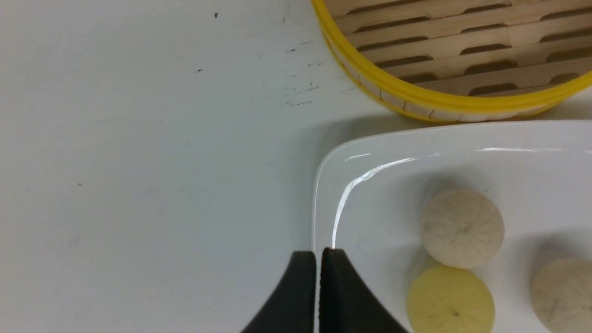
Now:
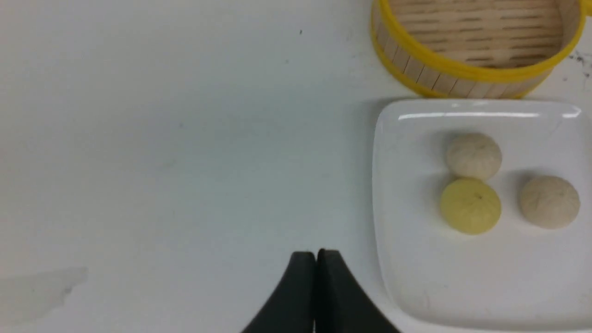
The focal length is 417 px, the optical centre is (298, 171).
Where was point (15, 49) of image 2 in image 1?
out of view
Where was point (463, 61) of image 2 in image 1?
[455, 58]
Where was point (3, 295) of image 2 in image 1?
out of view
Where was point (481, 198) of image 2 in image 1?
[458, 314]
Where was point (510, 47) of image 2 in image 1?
[541, 22]
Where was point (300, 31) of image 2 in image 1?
[218, 18]
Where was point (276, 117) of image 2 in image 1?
[191, 163]
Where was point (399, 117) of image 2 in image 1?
[354, 160]
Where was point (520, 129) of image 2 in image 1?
[548, 164]
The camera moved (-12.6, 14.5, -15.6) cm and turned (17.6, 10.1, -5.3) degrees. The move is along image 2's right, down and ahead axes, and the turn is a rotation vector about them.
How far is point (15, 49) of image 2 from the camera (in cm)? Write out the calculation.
Match in image 1: out of view, so can't triangulate
Depth by eye ~ 50.9 cm
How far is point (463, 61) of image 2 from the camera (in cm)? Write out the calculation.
Match in image 1: (455, 58)
Lens distortion: small
With the camera's turn undone = (455, 58) rotated by (-17.6, -10.1, 5.3) degrees = (375, 202)
Parallax in y = 202 - 61 = 141 px
Pixels from centre = 202 - 171 = 31 px
Depth = (focal length * move down - pixels from centre * move ahead) / parallax = (417 * 14.5 - 31 * (-15.6)) / 141 = (6046.5 - (-483.6)) / 141 = 6530.1 / 141 = 46.3 cm
